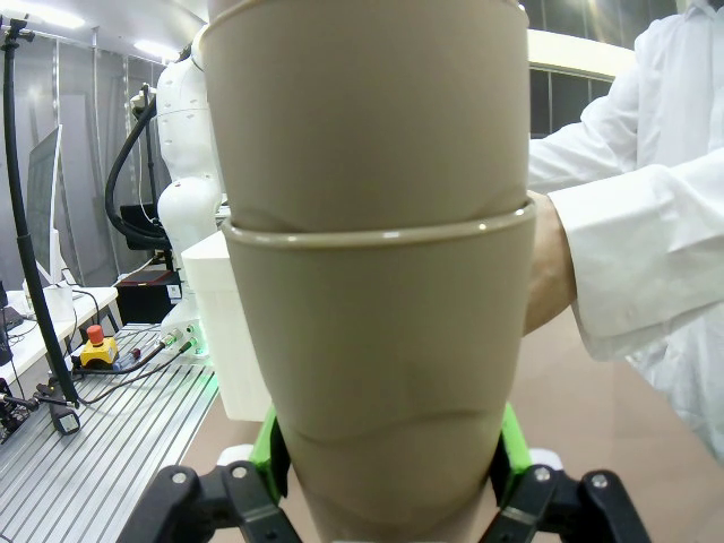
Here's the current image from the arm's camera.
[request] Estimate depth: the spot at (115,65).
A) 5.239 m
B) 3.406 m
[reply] B
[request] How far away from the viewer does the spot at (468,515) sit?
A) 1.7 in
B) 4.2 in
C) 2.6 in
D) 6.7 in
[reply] B
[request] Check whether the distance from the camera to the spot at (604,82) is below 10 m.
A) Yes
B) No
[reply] A
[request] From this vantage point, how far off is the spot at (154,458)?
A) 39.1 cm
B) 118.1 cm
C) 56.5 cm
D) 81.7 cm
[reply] C
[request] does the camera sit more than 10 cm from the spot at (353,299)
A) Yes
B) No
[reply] B
